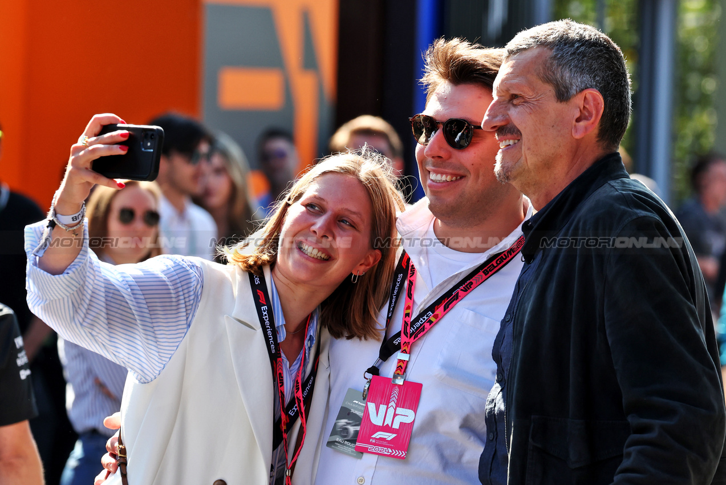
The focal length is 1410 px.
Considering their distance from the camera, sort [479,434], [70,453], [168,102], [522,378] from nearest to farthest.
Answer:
[522,378]
[479,434]
[70,453]
[168,102]

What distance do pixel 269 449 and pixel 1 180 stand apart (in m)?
6.36

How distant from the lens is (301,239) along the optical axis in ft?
16.8

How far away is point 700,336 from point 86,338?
1.92m

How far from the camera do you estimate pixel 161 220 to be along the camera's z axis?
32.5 ft

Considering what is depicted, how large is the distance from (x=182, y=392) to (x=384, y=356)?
2.85ft

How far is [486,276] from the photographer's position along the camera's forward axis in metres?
5.08

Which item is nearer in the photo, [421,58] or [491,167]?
[491,167]

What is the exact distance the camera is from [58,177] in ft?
35.2

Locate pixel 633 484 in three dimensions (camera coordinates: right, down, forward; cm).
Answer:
(56, 50, 289)

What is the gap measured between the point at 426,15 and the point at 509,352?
9.11 m

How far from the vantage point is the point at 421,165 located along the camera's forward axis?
571 cm

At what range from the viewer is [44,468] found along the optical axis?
6.83m

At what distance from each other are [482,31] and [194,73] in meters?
2.64

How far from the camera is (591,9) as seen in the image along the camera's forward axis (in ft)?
60.2

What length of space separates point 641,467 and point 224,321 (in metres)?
2.00

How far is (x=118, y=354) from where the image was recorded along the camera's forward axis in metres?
4.27

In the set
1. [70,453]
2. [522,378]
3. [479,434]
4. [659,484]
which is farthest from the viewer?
[70,453]

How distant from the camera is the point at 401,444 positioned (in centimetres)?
463

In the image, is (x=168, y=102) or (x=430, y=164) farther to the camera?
(x=168, y=102)

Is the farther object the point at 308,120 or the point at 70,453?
the point at 308,120

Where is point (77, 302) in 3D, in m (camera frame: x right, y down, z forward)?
(-0.81, 0.17, 3.97)

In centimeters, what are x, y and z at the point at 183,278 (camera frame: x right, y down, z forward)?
(-58, 12, 457)
